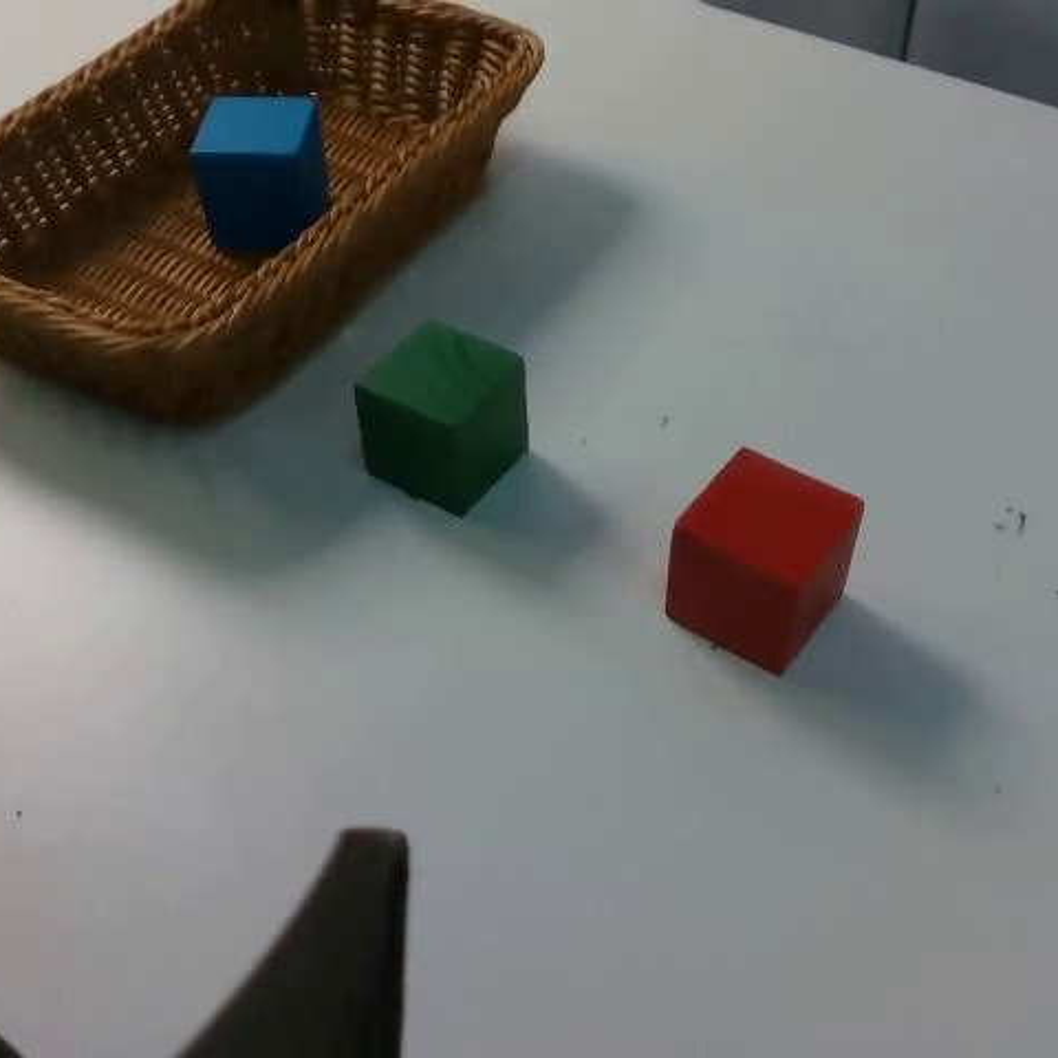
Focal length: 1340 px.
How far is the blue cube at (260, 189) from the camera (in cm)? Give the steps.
True size ≈ 7.1 cm
Edge pixels: (260, 98), (260, 252)
Size in the image = 252 − 98 = 154 px
Distance = focal length × true size / size in the image = 1340 × 7.1 / 154 = 61.8 cm
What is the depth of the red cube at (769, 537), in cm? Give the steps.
True size ≈ 6.8 cm
Edge pixels: (716, 644), (801, 474)
Size in the image = √((801 − 716)² + (644 − 474)²) = 190 px
Distance = focal length × true size / size in the image = 1340 × 6.8 / 190 = 48.0 cm
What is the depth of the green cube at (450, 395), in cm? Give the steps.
True size ≈ 6.8 cm
Edge pixels: (408, 491), (476, 338)
Size in the image = √((476 − 408)² + (491 − 338)²) = 167 px
Distance = focal length × true size / size in the image = 1340 × 6.8 / 167 = 54.6 cm
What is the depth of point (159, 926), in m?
0.433
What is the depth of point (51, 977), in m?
0.424
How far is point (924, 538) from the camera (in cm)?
53.0
